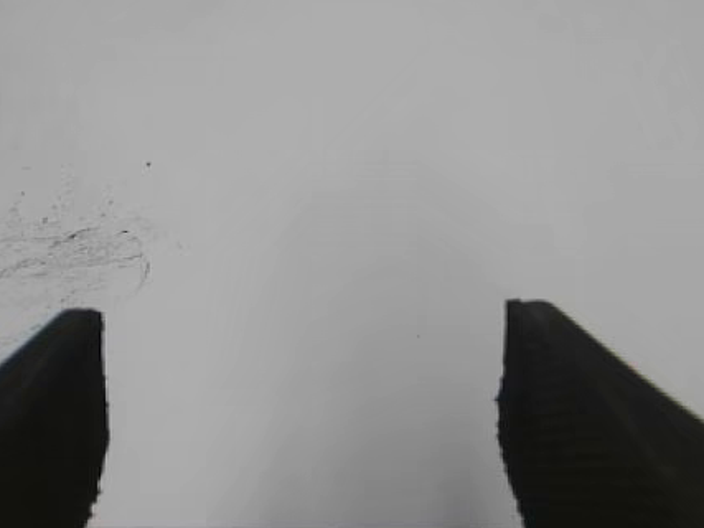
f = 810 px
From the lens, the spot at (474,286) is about 408 millimetres away.
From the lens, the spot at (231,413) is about 366 millimetres away.
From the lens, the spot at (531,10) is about 519 millimetres away.
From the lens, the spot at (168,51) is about 481 millimetres away.
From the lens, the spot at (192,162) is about 438 millimetres away.
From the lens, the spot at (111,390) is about 368 millimetres away.
